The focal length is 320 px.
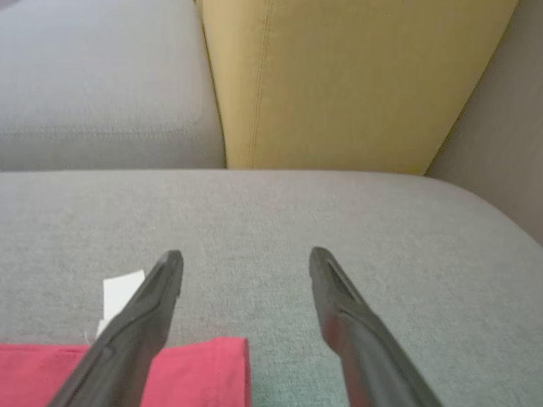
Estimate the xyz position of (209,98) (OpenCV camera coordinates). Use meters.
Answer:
(-0.107, -0.179, 0.549)

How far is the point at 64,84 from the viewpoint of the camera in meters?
0.449

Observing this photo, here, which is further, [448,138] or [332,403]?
[448,138]

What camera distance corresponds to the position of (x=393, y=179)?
0.373 meters

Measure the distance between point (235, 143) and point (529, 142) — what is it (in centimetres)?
35.8

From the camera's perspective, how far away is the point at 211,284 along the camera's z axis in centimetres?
19.7

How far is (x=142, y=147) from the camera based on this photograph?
1.426 feet

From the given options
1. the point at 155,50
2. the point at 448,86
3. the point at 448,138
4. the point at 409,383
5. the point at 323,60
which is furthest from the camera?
the point at 155,50

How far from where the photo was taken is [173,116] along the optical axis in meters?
0.464

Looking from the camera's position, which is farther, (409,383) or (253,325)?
(253,325)

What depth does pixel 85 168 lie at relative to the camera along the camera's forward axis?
41.5 cm

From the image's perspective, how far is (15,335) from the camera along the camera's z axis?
14.8 cm

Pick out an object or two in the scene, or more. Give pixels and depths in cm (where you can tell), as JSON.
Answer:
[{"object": "yellow back cushion", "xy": [343, 68], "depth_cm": 37.0}, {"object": "small white label", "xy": [123, 291]}]

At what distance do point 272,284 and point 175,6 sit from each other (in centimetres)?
106.1

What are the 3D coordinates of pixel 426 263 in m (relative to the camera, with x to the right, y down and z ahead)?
(0.119, 0.047, 0.252)

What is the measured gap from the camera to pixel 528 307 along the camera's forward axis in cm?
23.7

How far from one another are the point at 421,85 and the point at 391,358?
16.01 inches

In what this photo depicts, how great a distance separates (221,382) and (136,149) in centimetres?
37.4
